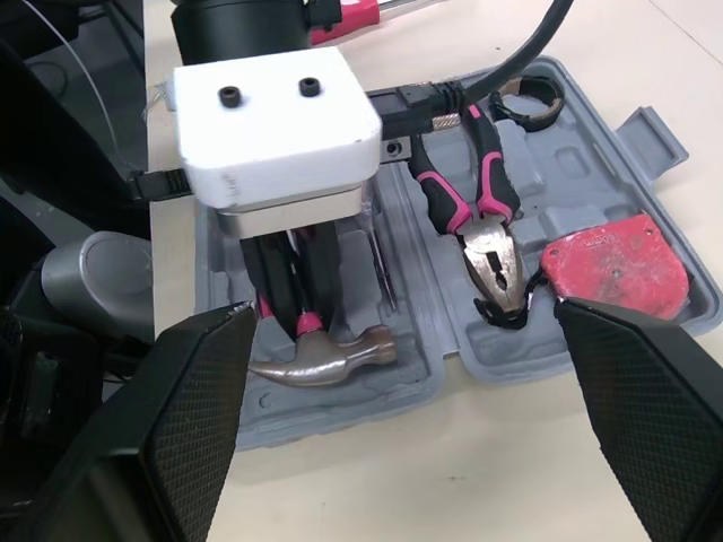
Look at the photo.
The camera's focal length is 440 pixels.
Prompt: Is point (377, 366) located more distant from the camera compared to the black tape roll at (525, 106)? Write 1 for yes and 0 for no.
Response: 0

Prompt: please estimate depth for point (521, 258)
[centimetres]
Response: About 23.2cm.

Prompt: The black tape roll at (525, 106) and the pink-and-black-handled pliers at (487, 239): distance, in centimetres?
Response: About 10.8cm.

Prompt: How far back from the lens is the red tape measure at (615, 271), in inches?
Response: About 8.1in.

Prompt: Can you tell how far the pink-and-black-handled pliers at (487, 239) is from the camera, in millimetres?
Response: About 230mm.

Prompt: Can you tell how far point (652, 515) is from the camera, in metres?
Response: About 0.069m.

